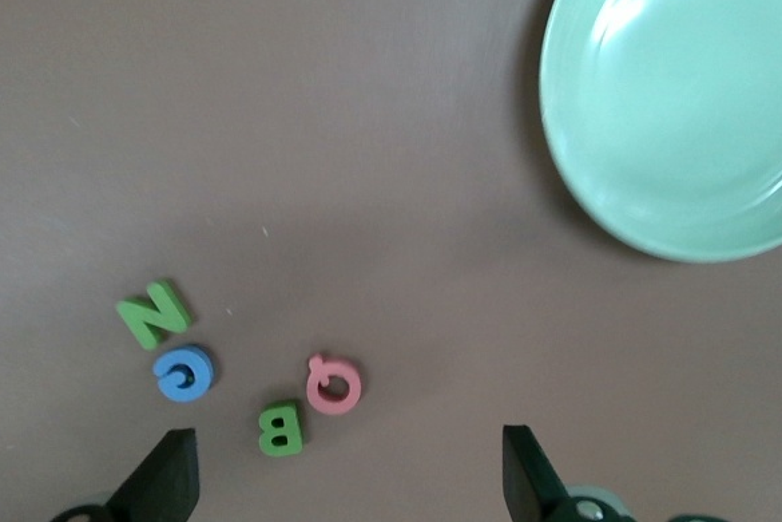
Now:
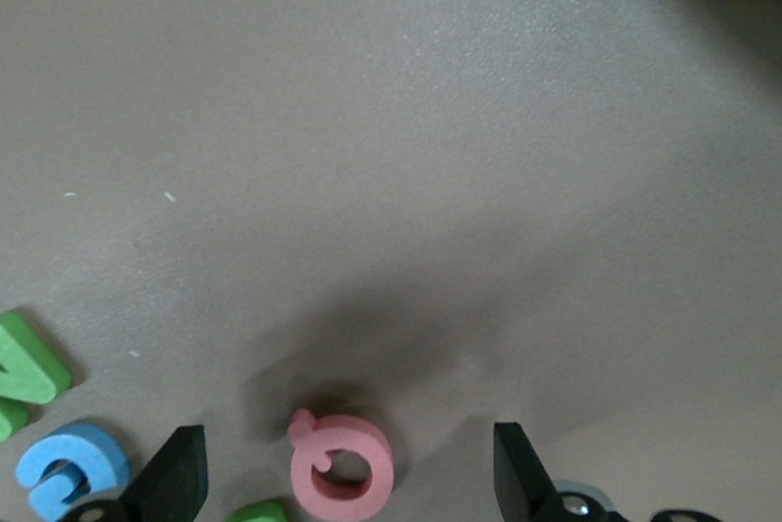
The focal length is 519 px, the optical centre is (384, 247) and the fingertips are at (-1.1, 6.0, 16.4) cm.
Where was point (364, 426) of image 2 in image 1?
[349, 364]
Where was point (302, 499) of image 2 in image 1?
[311, 400]
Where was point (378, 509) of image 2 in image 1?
[351, 407]
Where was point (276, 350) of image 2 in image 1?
[307, 318]
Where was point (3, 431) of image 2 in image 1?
[151, 344]
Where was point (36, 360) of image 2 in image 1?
[178, 308]
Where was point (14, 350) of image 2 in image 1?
[166, 301]
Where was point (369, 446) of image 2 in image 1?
[350, 375]
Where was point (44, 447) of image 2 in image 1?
[172, 356]
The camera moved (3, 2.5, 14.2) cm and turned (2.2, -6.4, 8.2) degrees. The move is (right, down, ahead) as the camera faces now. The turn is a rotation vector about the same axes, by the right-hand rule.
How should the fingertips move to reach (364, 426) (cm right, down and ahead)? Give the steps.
Same point in image 1: (349, 364)
Lens distortion: small
Corrected for the turn = (349, 364) rotated by (-2.2, 6.4, -8.2) degrees = (425, 385)
Shift in x = 425 − 364 = 61 px
Pixels from centre = 425 − 384 = 41 px
Depth = (focal length × move right − pixels from centre × move ahead) / shift = (519 × 3 − 41 × 14.2) / 61 = (1557 − 582.2) / 61 = 974.8 / 61 = 16.0 cm
Right of the camera = (x − centre x) × depth / focal length = (364 − 384) × 16.0 / 519 = -0.6 cm
Down from the camera = (y − centre y) × depth / focal length = (426 − 247) × 16.0 / 519 = 5.5 cm
Offset = (right, down, depth) − fingertips = (-0.6, 5.5, 16.0) − (-1.1, 6.0, 16.4) = (0.5, -0.5, -0.4) cm
If I closed now, would that point be between the fingertips? yes
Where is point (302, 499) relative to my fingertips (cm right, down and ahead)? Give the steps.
Same point in image 1: (311, 400)
Lens distortion: small
Corrected for the turn = (311, 400) rotated by (-2.2, 6.4, -8.2) degrees = (393, 425)
Shift in x = 393 − 302 = 91 px
Pixels from centre = 393 − 384 = 9 px
Depth = (focal length × move right − pixels from centre × move ahead) / shift = (519 × 3 − 9 × 14.2) / 91 = (1557 − 127.8) / 91 = 1429.2 / 91 = 15.7 cm
Right of the camera = (x − centre x) × depth / focal length = (302 − 384) × 15.7 / 519 = -2.5 cm
Down from the camera = (y − centre y) × depth / focal length = (499 − 247) × 15.7 / 519 = 7.6 cm
Offset = (right, down, depth) − fingertips = (-2.5, 7.6, 15.7) − (-1.1, 6.0, 16.4) = (-1.4, 1.6, -0.7) cm
If I closed now, would that point be between the fingertips? maybe
